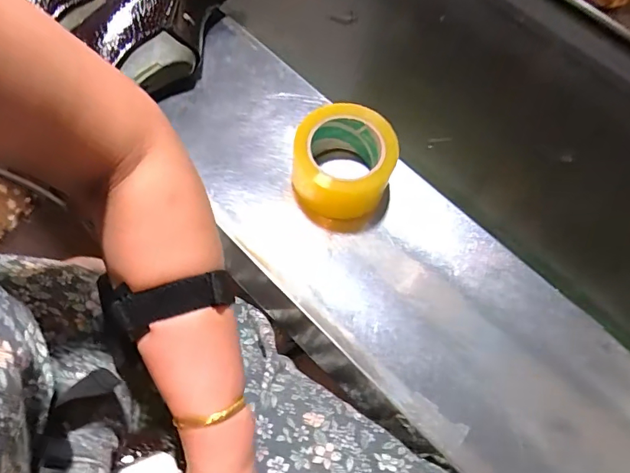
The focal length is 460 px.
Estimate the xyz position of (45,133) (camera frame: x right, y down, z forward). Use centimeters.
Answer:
(-12.9, -4.9, 21.5)

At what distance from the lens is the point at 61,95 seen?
226mm

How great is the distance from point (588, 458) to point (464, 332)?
160 mm

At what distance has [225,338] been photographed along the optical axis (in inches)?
11.37

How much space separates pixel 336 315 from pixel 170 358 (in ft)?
0.735

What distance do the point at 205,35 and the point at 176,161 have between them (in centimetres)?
39.8

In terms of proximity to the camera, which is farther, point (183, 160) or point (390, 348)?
point (390, 348)

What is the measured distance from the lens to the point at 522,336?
49.3 cm

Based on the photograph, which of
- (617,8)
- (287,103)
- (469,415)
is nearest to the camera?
(469,415)

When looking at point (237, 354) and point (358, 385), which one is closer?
point (237, 354)

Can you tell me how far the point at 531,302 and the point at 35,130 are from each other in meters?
0.489

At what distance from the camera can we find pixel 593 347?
487 mm

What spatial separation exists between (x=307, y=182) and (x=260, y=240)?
0.261 ft

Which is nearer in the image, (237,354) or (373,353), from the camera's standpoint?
(237,354)

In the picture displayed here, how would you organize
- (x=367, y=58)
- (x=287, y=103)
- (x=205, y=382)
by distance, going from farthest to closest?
(x=367, y=58) > (x=287, y=103) > (x=205, y=382)

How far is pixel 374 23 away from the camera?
0.999 metres

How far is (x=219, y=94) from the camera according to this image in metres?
0.596

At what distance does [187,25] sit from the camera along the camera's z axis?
55.4cm

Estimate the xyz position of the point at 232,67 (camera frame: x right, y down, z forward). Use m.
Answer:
(-0.111, -0.224, 0.626)

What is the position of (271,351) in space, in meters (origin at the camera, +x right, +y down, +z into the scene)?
(-0.042, 0.110, 0.431)

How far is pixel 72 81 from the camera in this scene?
23.3 cm

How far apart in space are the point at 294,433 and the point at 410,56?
31.94 inches

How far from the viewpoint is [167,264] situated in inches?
10.70
